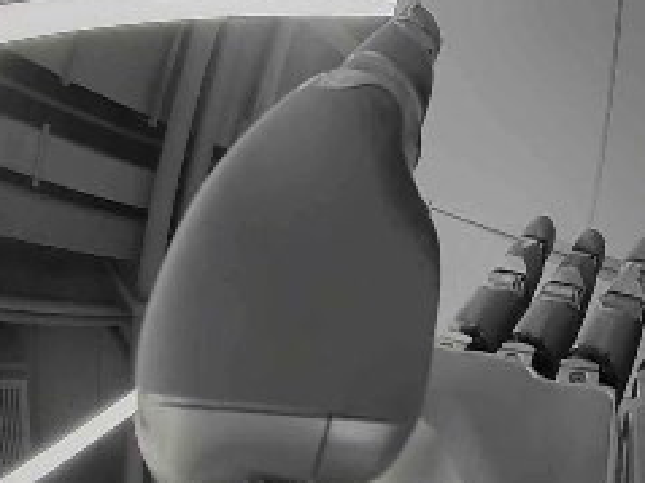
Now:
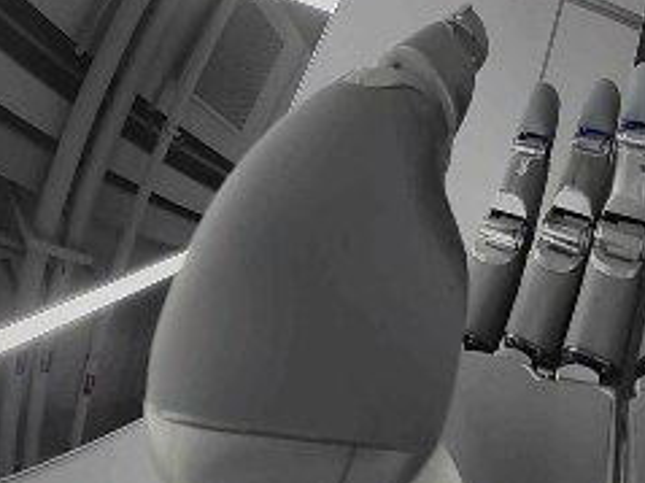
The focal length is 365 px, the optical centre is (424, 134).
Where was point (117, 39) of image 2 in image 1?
[184, 102]
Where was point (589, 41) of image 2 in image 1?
out of view
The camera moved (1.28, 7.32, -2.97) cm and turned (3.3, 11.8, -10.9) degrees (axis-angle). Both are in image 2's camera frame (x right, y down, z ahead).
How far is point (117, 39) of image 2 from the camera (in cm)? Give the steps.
Same point in image 1: (184, 102)
Lens distortion: too large to triangulate
Depth ≈ 141.2 cm
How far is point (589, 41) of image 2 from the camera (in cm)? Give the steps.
Same point in image 1: out of view, so can't triangulate
Depth ≈ 113.8 cm
